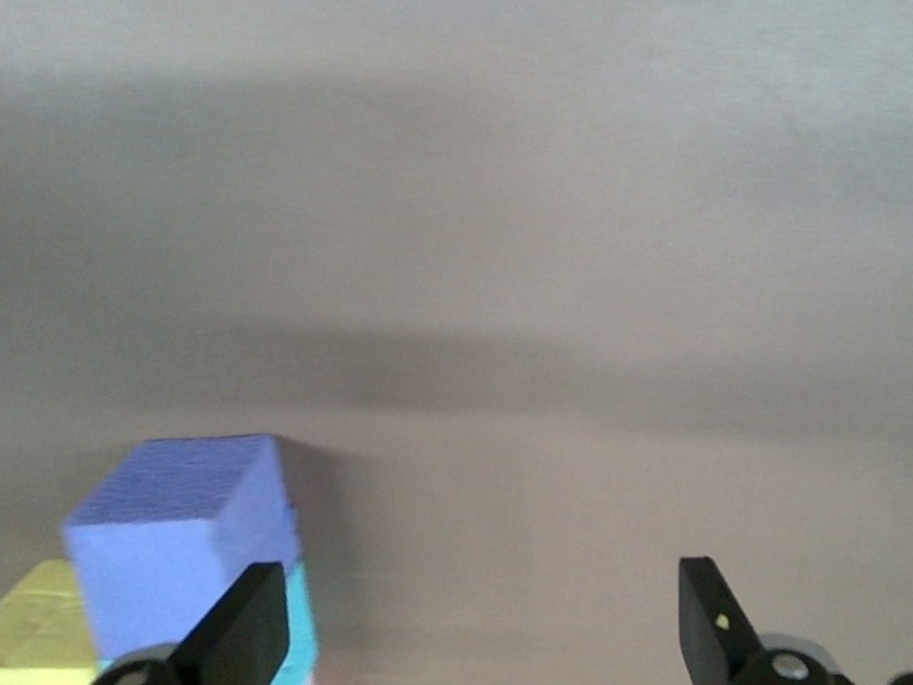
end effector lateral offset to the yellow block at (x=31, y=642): 18.8 cm left
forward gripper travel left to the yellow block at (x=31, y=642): 9.6 cm
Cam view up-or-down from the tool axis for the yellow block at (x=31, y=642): down
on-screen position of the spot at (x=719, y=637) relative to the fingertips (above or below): below
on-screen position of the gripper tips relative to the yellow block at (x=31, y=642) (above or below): above
